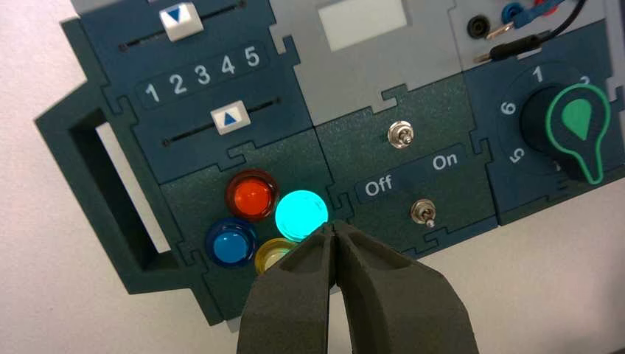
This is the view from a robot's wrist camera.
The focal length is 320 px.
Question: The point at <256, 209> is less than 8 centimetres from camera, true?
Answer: no

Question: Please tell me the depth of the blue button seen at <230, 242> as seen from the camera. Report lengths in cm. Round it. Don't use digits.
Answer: nineteen centimetres

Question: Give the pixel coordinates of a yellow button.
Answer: <271, 253>

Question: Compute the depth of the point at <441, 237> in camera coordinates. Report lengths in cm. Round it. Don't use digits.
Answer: twenty-two centimetres

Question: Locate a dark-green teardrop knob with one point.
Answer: <575, 130>

